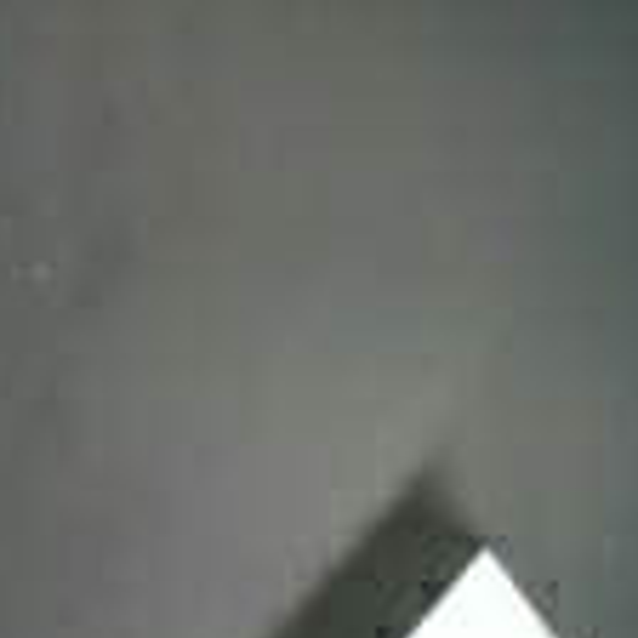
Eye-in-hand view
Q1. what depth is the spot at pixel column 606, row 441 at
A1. 0.219 m.

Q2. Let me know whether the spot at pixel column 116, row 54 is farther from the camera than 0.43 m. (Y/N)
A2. N.

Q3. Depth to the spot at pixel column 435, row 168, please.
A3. 0.199 m.

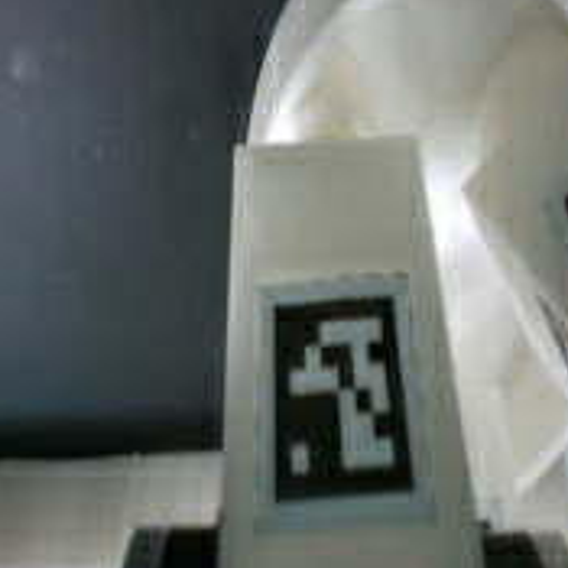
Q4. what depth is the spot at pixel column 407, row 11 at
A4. 0.131 m.

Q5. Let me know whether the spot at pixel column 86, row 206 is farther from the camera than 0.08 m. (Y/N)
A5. Y.

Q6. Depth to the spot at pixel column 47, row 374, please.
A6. 0.179 m.

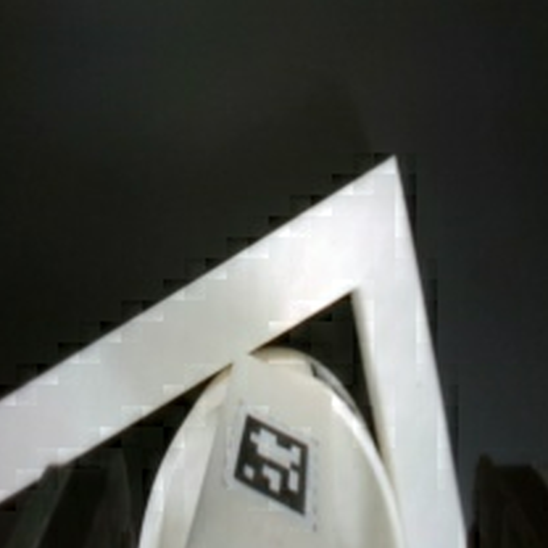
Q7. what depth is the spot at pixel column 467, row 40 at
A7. 0.174 m.

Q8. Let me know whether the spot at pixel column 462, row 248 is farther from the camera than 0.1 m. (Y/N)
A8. Y.

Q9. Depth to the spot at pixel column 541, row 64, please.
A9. 0.173 m.

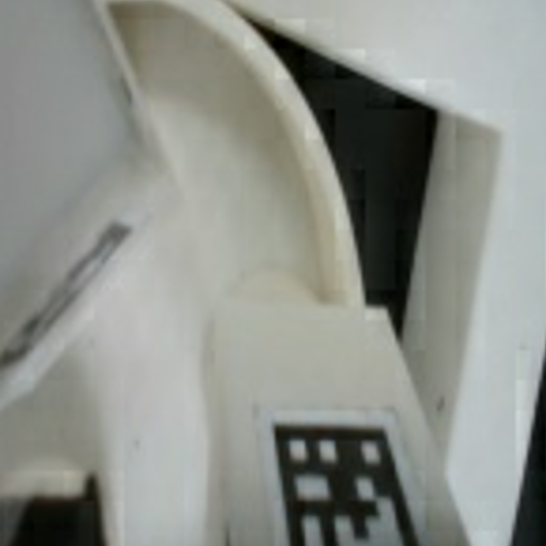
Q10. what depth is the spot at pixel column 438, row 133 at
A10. 0.157 m.

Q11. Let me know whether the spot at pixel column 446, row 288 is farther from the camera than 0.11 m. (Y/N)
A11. Y.

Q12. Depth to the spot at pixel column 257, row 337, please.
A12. 0.112 m.

